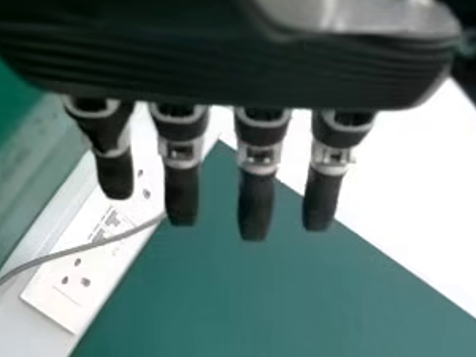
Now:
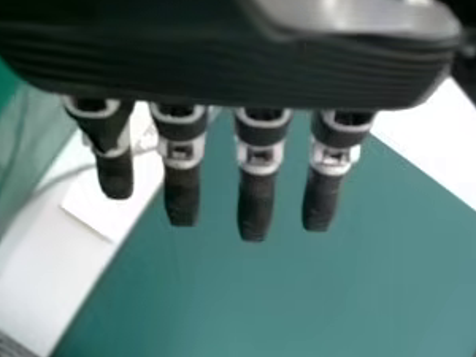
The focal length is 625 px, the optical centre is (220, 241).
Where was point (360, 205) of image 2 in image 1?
[329, 296]
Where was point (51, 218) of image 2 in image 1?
[10, 310]
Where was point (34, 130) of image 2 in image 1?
out of view
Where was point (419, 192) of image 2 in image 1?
[389, 282]
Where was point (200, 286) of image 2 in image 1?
out of view
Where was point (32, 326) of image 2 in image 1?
out of view
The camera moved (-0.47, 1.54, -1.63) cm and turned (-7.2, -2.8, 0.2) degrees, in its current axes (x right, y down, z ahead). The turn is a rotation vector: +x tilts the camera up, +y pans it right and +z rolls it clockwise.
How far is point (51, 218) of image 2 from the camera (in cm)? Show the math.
Same point in image 1: (10, 310)
Lens distortion: too large to triangulate
Estimated depth ≈ 59.9 cm
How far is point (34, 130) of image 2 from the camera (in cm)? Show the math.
Same point in image 1: out of view, so can't triangulate
Estimated depth ≈ 48.6 cm
